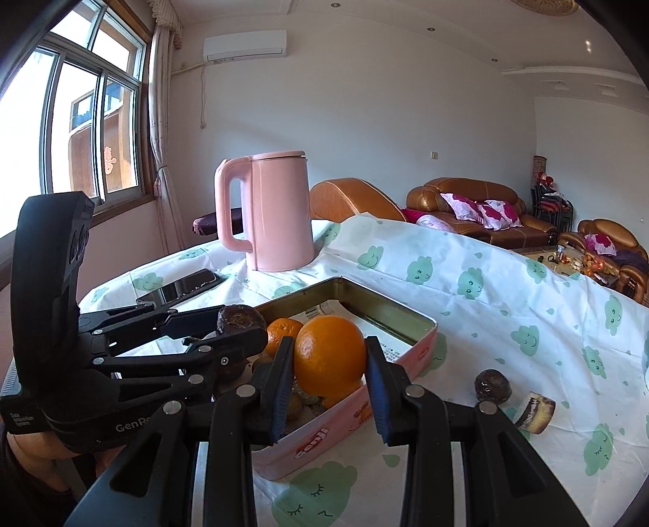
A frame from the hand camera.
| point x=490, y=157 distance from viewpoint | 269 centimetres |
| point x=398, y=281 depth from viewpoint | 40 centimetres |
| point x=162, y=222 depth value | 174 centimetres |
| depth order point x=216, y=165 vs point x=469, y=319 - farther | Point x=216, y=165 |
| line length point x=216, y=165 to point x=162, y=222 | 75 centimetres |
